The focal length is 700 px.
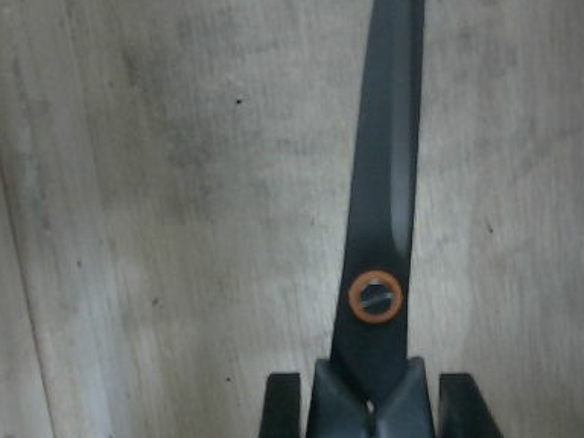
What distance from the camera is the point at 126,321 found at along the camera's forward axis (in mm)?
220

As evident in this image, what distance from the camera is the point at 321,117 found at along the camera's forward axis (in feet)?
0.67

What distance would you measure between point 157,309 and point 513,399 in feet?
0.37

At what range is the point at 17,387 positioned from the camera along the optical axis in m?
0.17

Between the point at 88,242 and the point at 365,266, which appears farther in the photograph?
the point at 88,242

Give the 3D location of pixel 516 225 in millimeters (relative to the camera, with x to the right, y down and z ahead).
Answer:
(66, 2, 204)

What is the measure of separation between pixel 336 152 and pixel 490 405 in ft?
0.29

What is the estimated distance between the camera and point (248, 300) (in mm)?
216

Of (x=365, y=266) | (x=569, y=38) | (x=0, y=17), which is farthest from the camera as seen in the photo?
(x=569, y=38)

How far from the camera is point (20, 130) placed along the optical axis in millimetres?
178

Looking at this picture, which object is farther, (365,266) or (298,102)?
(298,102)

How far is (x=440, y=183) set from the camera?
0.669 feet

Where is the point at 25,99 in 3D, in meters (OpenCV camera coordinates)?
(-0.067, -0.030, 0.179)

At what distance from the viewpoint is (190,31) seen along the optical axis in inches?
8.07

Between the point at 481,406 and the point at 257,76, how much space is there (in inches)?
4.45

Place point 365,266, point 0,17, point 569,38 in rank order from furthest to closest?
point 569,38 > point 0,17 > point 365,266

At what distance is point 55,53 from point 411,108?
0.356ft

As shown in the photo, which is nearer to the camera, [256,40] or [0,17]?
[0,17]

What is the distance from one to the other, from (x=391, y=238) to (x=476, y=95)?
7.9 centimetres

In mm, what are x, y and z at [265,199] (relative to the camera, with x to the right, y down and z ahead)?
(-8, -6, 211)

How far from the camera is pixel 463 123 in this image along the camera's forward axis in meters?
0.20

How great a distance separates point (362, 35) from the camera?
0.20 metres
